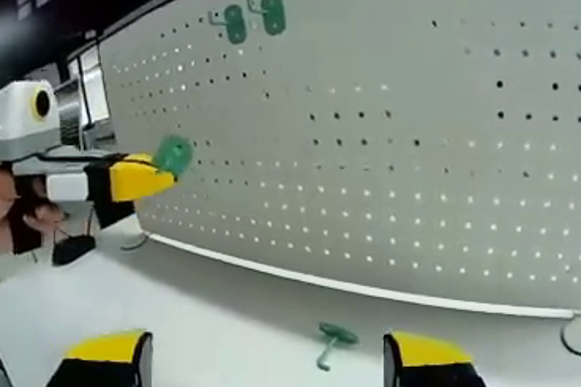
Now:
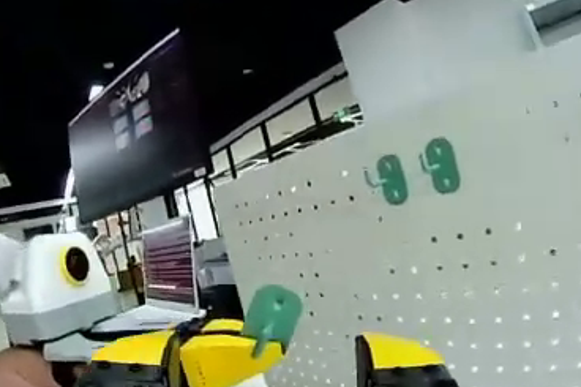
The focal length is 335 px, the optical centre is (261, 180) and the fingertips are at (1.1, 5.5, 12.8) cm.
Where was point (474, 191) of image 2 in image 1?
[302, 37]
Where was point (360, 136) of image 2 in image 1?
out of view
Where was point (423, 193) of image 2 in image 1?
[257, 34]
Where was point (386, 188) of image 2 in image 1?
[229, 31]
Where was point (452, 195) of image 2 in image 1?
[280, 36]
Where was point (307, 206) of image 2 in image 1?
[169, 49]
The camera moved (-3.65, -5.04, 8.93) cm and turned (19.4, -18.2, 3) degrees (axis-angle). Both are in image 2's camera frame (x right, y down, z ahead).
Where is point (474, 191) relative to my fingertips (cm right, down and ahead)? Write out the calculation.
Same point in image 1: (302, 37)
Lens distortion: too large to triangulate
Estimated depth ≈ 22.2 cm
Right of the camera ≈ 16.5 cm
Down from the camera ≈ 0.9 cm
From the fingertips = (right, down, depth) - fingertips = (16.5, 0.9, 22.2) - (1.1, 5.5, 12.8) = (15.4, -4.6, 9.4) cm
Would the fingertips close on that exact spot? no
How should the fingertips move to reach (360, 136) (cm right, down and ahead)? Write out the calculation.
Same point in image 1: out of view, so can't triangulate
Estimated depth ≈ 30.2 cm
Right of the camera ≈ 9.2 cm
Down from the camera ≈ -4.1 cm
From the fingertips = (right, down, depth) - fingertips = (9.2, -4.1, 30.2) - (1.1, 5.5, 12.8) = (8.1, -9.6, 17.4) cm
Would the fingertips close on that exact spot? no
